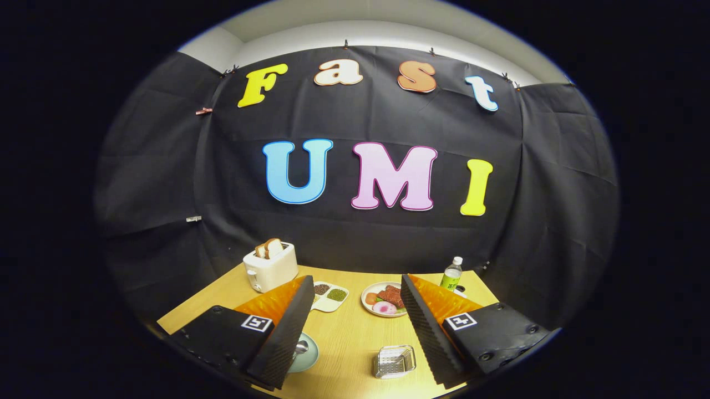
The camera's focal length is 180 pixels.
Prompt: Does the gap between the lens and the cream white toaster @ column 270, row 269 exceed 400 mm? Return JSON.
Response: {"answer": true}

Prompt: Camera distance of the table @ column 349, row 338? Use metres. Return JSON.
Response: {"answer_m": 0.379}

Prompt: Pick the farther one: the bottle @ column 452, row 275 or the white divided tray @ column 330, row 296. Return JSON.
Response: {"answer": "white divided tray"}

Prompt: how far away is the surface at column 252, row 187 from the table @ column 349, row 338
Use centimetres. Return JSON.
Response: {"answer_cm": 81.8}

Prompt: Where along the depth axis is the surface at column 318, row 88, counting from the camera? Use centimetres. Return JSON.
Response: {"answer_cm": 66.9}

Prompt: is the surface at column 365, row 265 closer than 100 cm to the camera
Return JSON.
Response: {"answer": true}

